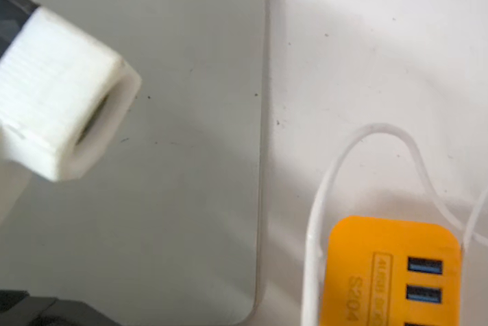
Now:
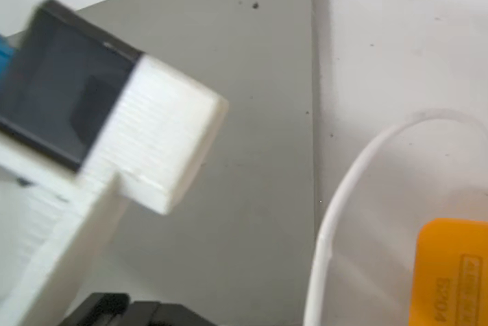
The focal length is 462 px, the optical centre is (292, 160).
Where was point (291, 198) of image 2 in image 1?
[233, 181]
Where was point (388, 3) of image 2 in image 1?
out of view
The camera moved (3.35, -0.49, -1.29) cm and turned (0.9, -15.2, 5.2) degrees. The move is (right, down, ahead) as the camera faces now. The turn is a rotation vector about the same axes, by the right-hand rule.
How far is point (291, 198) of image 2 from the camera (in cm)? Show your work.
In image 1: (233, 181)
Lens distortion: small
With the camera's turn undone = (233, 181) rotated by (-0.9, 15.2, -5.2) degrees = (359, 188)
Parallax in x = 359 - 291 = 68 px
Pixels from centre = 359 - 292 = 67 px
Depth = (focal length * move right - pixels from centre * move ahead) / parallax = (462 * 3.35 - 67 * (-1.29)) / 68 = (1547.7 - (-86.43)) / 68 = 1634.13 / 68 = 24.0 cm
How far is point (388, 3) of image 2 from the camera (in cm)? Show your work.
In image 1: out of view, so can't triangulate
Depth by eye ≈ 26.2 cm
